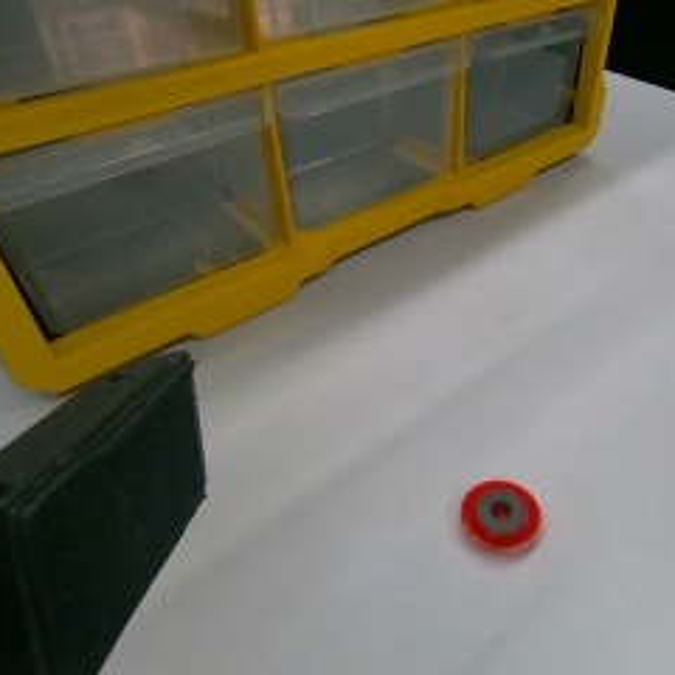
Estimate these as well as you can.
How much jaw opening does the red disc at [499, 507] require?
(1) 1.5 centimetres (2) 0.4 centimetres (3) 2.8 centimetres (4) 0.8 centimetres
=> 3
